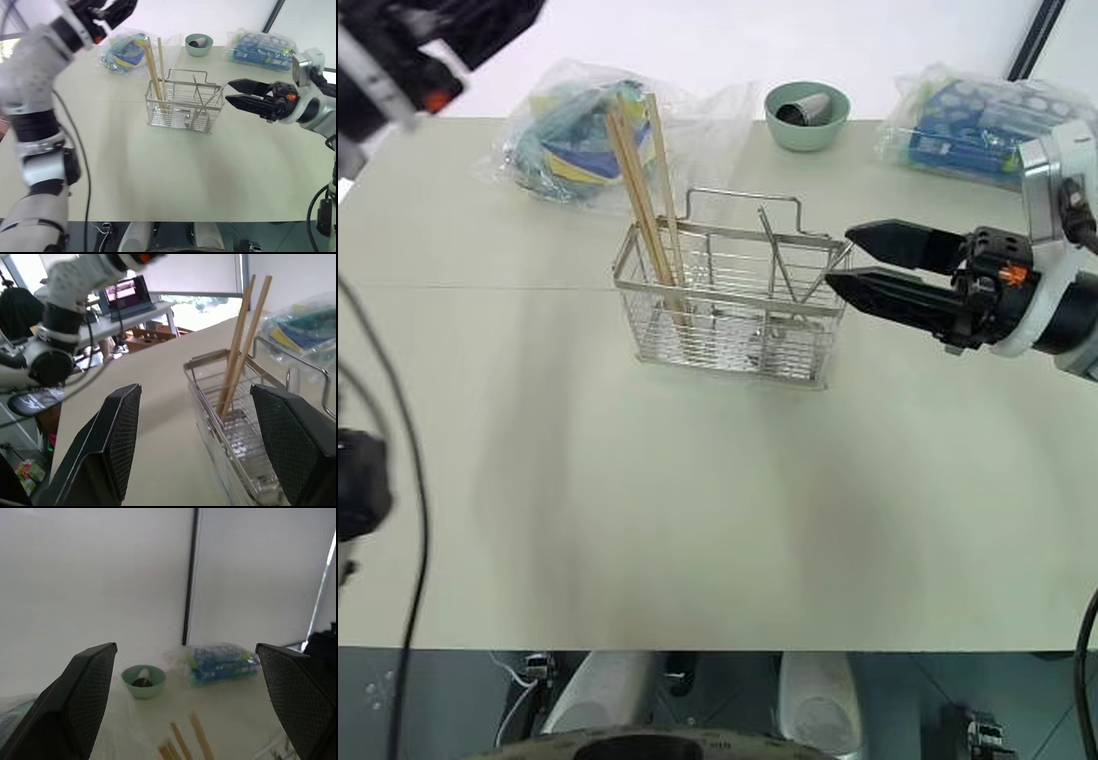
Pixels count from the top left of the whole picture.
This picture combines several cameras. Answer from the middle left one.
Q: How far does the chopsticks at (239,343) sit from the point at (65,407)?
A: 0.464 metres
B: 0.099 metres
C: 0.215 metres
D: 0.046 metres
A: A
Q: does the camera sit more than 0.44 metres from the chopsticks at (239,343)
A: No
B: Yes
A: A
Q: Could you work out the distance between the point at (184,430) and the point at (308,435)?
A: 0.469 metres
B: 0.681 metres
C: 0.323 metres
D: 0.989 metres
A: C
Q: Calculate the distance from the point at (135,270) to the point at (241,308).
A: 0.154 metres
B: 0.247 metres
C: 0.634 metres
D: 0.395 metres
A: A
Q: Depth estimate for the point at (241,308), please.
A: 0.438 metres
B: 0.191 metres
C: 0.289 metres
D: 0.663 metres
A: C
Q: What's the distance to the point at (252,387) from the camera position?
A: 0.056 metres
B: 0.098 metres
C: 0.032 metres
D: 0.019 metres
A: B
Q: What's the distance from my viewpoint to the point at (184,430)?
A: 0.740 metres
B: 0.188 metres
C: 0.373 metres
A: C
